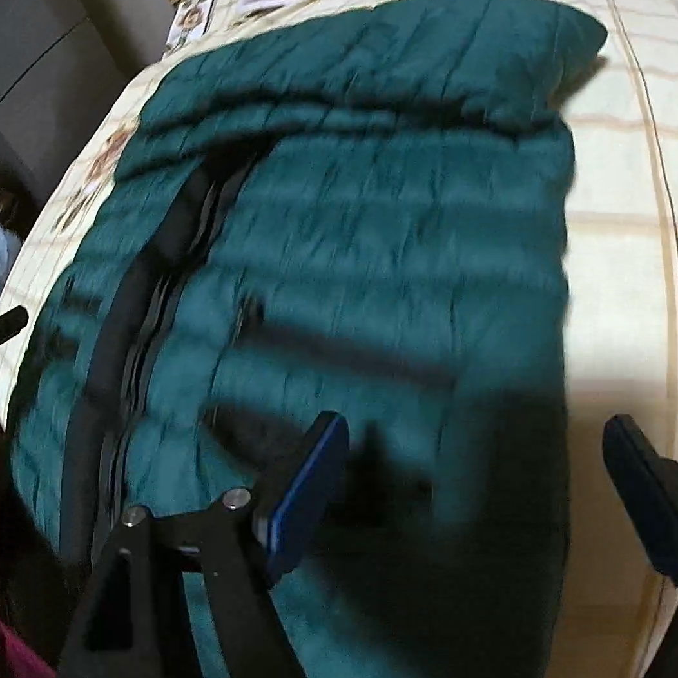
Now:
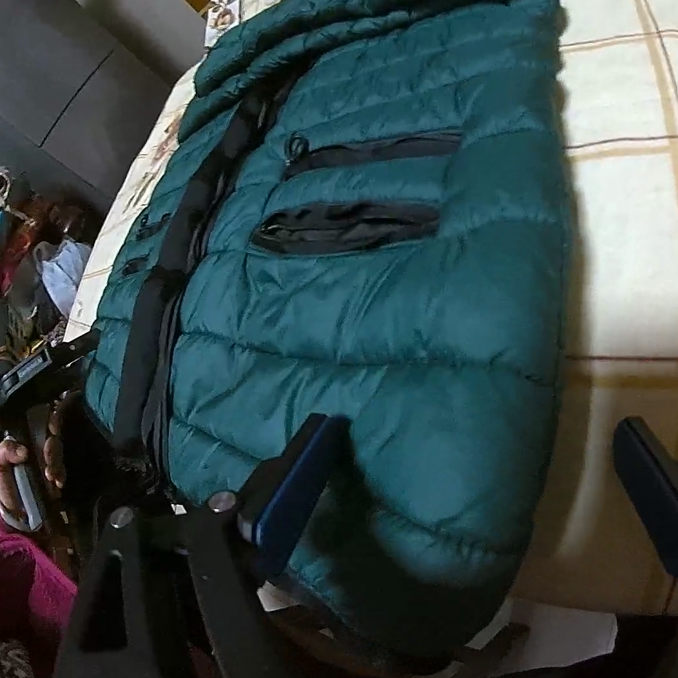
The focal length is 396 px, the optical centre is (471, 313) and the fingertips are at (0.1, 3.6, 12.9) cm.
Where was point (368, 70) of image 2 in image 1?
[340, 198]
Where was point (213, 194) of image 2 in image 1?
[147, 308]
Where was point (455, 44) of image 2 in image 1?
[452, 201]
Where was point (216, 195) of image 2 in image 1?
[153, 316]
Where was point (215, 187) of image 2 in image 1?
[150, 301]
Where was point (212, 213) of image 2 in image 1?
[149, 345]
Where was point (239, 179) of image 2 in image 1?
[179, 312]
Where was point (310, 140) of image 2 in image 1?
[266, 300]
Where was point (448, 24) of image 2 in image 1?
[444, 154]
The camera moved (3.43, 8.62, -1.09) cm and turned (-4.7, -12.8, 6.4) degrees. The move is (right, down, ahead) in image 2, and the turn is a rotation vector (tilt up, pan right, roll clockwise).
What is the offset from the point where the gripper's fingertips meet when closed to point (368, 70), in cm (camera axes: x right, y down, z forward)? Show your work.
Match in image 1: (340, 198)
Lens distortion: too large to triangulate
Depth by eye: about 21.6 cm
Right of the camera: about -6.7 cm
Down from the camera: about -15.8 cm
Offset = (right, down, depth) - fingertips = (-6.7, -15.8, 21.6) - (0.1, 3.6, 12.9) = (-6.8, -19.4, 8.7) cm
Between the fingers? no
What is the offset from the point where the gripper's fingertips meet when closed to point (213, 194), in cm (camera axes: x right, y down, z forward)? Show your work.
Match in image 1: (147, 308)
Lens distortion: too large to triangulate
Depth by eye: about 23.4 cm
Right of the camera: about -18.9 cm
Down from the camera: about -8.7 cm
Offset = (right, down, depth) - fingertips = (-18.9, -8.7, 23.4) - (0.1, 3.6, 12.9) = (-19.0, -12.3, 10.5) cm
Between the fingers? no
